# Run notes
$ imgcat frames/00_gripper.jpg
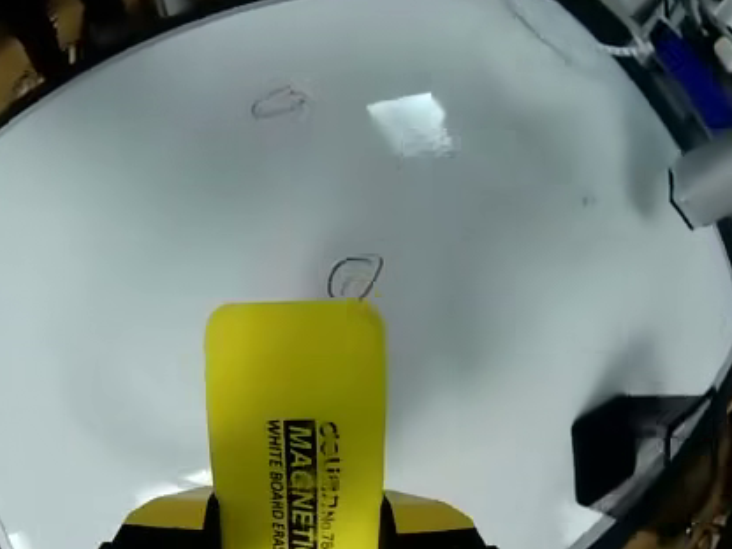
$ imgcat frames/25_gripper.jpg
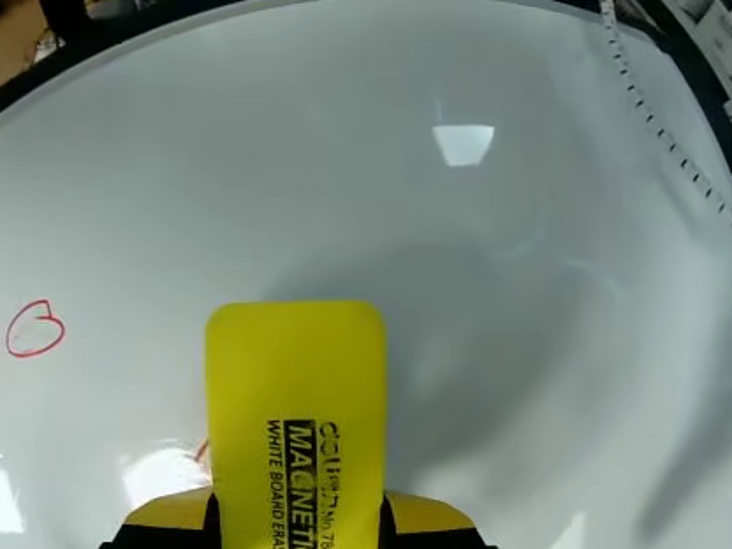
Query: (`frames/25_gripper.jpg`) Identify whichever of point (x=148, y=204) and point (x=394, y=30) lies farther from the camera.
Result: point (x=394, y=30)
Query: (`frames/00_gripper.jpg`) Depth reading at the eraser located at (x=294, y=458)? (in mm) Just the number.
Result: 81
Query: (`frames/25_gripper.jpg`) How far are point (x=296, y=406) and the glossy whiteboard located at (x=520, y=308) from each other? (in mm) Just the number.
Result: 104
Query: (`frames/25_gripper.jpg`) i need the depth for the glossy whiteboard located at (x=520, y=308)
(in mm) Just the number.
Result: 146
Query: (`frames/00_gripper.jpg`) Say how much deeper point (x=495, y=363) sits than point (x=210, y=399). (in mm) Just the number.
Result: 153
